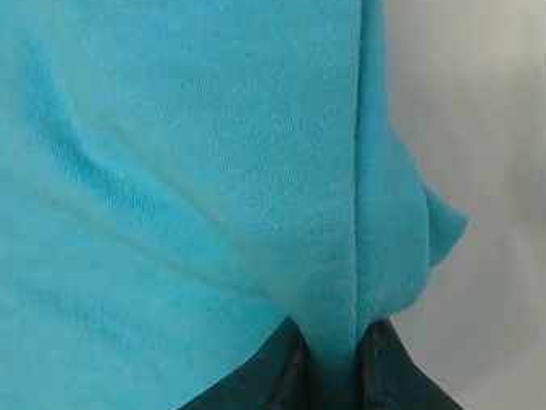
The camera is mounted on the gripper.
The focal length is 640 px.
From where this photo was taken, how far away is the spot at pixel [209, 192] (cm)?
15.3 cm
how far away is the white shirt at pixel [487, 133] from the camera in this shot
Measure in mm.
241 mm
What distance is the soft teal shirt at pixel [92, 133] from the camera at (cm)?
17.7 cm
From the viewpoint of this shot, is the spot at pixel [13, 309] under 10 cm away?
no
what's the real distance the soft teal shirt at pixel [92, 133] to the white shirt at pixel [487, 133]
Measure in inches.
5.7 in
